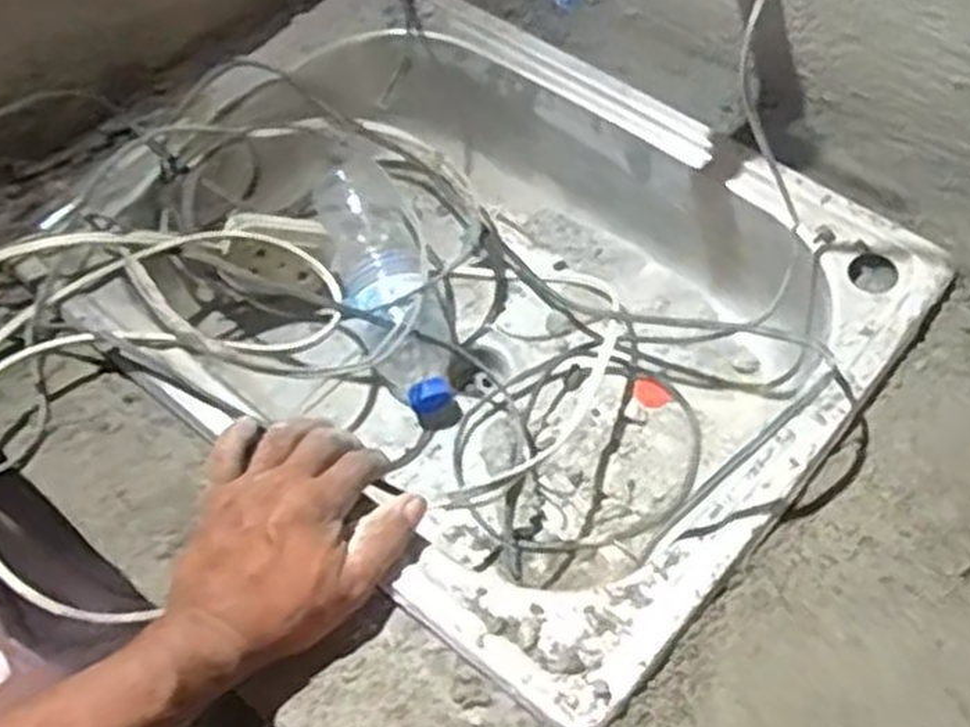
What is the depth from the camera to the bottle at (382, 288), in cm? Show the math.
Opposite edges: (342, 160), (435, 429)
Physical size parallel to the image plane ≈ 21.3 cm
Size in pixels = √((435 - 342)² + (429 - 160)²) = 285 px
Focal length ≈ 1030 px
Distance = focal length · physical size / size in pixels = 1030 · 21.3 / 285 = 77.0 cm
